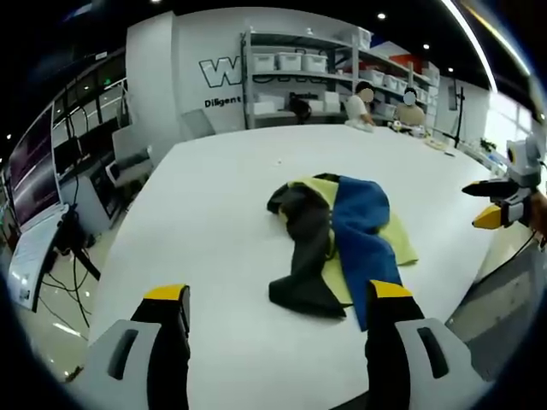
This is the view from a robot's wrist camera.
What is the distance between the camera and the surface at (378, 81)? -> ~208.1 cm
What is the distance between the camera and the surface at (350, 91)? -> ~256.9 cm
What is the distance between the camera and the surface at (325, 357)? -> ~14.5 cm
What is the distance between the camera and the surface at (191, 213)? -> ~37.5 cm
What is the distance between the camera and the surface at (168, 155)? -> ~77.2 cm
What is the distance between the camera and the surface at (423, 201)? -> ~38.0 cm
